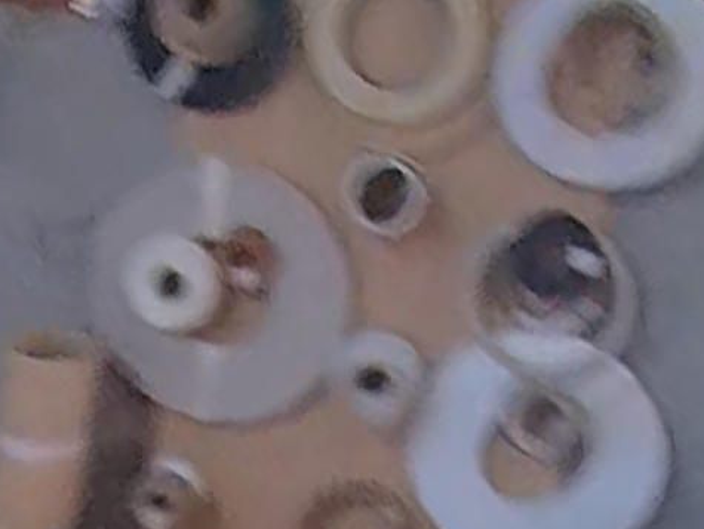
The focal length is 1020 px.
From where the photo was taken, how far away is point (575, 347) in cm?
144.9

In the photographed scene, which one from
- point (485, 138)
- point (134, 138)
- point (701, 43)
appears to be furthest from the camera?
point (134, 138)

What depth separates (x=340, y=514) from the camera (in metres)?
1.65

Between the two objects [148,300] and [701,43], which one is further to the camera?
[148,300]

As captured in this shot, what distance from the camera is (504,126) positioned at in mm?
1442

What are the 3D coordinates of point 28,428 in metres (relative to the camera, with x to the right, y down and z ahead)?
(-0.486, 0.247, 1.528)

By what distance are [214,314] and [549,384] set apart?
0.51m

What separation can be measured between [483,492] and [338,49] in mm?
704

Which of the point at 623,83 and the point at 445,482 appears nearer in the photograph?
the point at 623,83

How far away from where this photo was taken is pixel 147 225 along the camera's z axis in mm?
1667

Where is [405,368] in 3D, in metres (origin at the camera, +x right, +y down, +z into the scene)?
(0.077, 0.149, 1.483)

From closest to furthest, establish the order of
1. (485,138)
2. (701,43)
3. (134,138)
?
(701,43) → (485,138) → (134,138)

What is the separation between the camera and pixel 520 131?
1437mm

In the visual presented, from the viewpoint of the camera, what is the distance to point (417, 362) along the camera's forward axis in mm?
1488

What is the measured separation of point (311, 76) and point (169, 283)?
0.37 metres

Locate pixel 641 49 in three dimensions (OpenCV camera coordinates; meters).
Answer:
(0.380, -0.283, 1.347)

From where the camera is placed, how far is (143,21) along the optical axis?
151.6cm

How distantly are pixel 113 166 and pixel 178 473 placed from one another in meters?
0.50

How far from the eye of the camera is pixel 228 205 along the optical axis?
1.64 metres

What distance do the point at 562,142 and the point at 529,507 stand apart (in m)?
0.56

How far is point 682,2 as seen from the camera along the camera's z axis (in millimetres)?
1300

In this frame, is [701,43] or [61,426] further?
[61,426]

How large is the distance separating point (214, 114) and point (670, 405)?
0.80m
